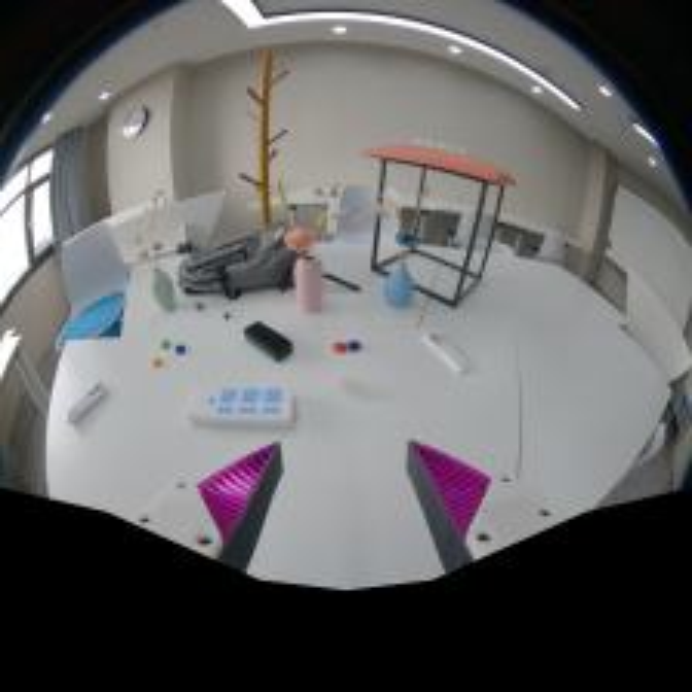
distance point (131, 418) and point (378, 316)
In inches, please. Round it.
roughly 27 in
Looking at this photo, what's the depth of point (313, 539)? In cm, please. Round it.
roughly 32 cm
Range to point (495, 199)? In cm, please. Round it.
roughly 243 cm
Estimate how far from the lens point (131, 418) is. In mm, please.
roughly 432 mm
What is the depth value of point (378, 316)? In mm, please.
roughly 762 mm
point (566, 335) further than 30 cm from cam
yes
